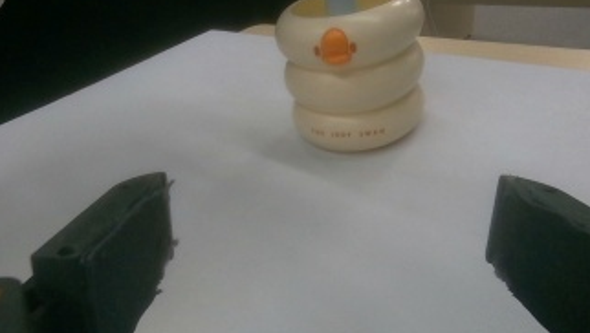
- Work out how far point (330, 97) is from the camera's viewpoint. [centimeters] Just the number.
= 26.9
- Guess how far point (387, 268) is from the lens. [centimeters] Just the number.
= 20.9
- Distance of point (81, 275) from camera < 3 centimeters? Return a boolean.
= False
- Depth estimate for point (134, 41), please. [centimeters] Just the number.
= 72.3
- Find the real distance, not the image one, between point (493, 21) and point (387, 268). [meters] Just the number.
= 2.195
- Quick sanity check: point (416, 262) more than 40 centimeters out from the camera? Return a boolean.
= False
